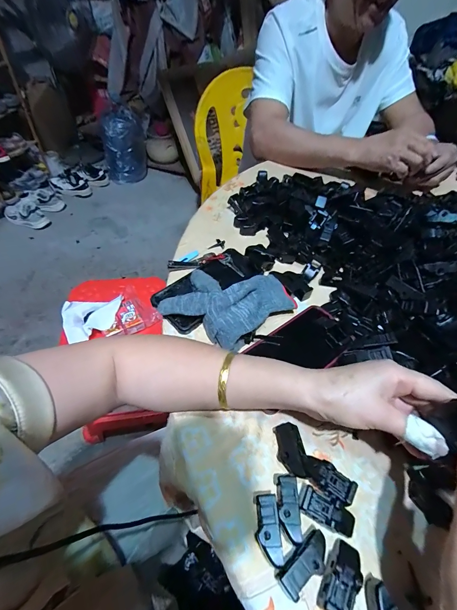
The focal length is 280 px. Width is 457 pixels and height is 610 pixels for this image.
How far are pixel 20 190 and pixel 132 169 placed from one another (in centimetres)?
77.0

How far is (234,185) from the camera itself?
0.626 m

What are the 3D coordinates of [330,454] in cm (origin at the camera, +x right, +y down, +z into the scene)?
(10.6, 15.5, 29.5)

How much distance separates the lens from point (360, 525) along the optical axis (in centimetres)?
25.7

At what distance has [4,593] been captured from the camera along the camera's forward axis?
0.189m

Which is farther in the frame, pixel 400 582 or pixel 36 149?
pixel 36 149

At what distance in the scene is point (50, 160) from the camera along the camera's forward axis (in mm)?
2161

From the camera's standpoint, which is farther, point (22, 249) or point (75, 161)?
point (75, 161)

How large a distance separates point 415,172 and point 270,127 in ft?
1.117

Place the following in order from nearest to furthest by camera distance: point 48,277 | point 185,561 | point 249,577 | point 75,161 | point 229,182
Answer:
point 249,577
point 229,182
point 185,561
point 48,277
point 75,161

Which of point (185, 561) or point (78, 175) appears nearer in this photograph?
point (185, 561)

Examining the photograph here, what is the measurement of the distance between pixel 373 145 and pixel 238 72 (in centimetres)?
105.0

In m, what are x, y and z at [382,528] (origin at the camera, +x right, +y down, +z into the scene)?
(0.141, 0.205, 0.260)

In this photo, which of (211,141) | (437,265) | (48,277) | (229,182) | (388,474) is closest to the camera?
(388,474)

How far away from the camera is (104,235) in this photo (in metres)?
1.819

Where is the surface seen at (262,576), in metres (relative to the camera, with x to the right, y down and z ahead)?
(0.028, 0.223, 0.232)

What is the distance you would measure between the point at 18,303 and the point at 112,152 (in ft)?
4.111

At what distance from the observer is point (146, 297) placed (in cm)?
80.6

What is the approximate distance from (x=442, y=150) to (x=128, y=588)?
934 millimetres

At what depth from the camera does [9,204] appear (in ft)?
5.749

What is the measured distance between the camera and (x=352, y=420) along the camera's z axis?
0.229 meters

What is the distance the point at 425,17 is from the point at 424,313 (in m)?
2.524

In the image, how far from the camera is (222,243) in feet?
1.586
